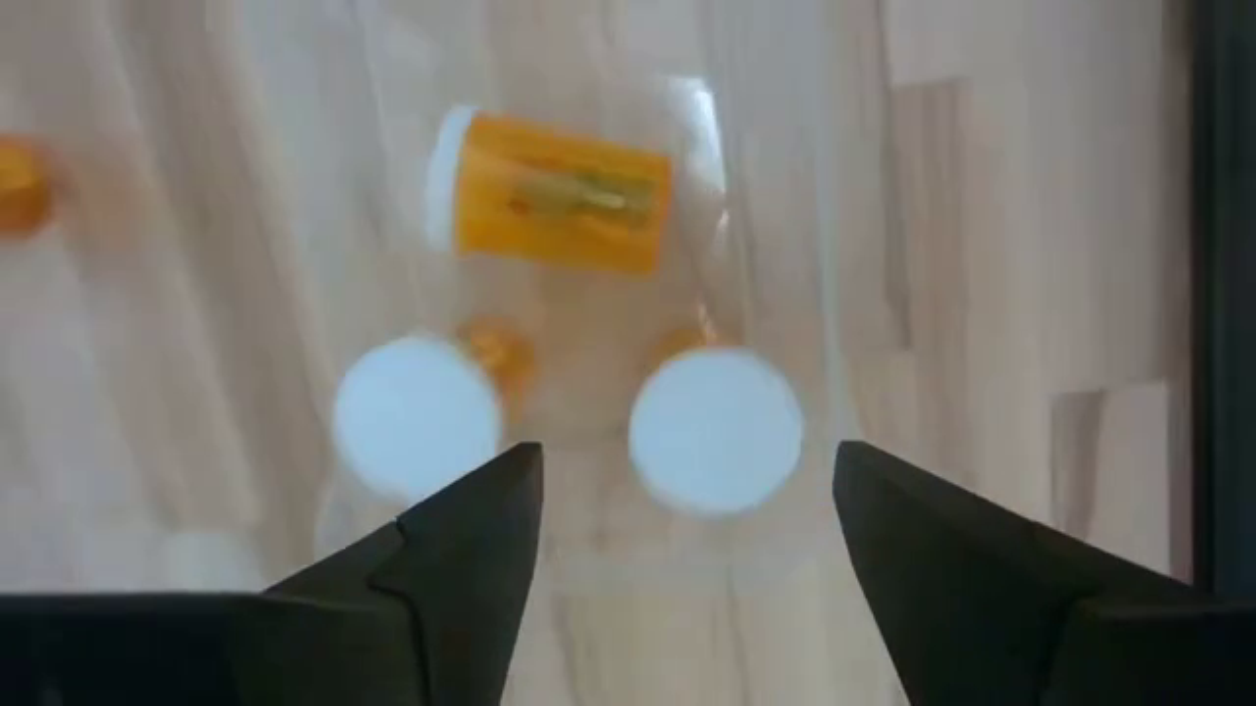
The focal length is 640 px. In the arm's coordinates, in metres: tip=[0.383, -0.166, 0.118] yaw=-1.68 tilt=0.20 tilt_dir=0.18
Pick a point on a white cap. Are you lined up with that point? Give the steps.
White cap: at (717, 412)
Where the gripper would land: (684, 391)
Error right in the image ≈ 0.009 m
Error up in the image ≈ -0.005 m
Image right, in the arm's axes = (cos(yaw), sin(yaw)) = (cos(-1.68), sin(-1.68)) = (-0.109, -0.994)
Image up, in the arm's axes = (-sin(yaw), cos(yaw)) = (0.994, -0.109)
Move = error right * image right + error up * image up = 0.009 * (-0.109, -0.994) + (-0.005) * (0.994, -0.109) = (-0.006, -0.008) m
Goal = tip + move = (0.383, -0.166) + (-0.006, -0.008) = (0.377, -0.174) m
Length of the move = sqrt((-0.006)^2 + (-0.008)^2) = 0.010 m
Lined up (within 0.02 m)? 0.010 < 0.02, so yes
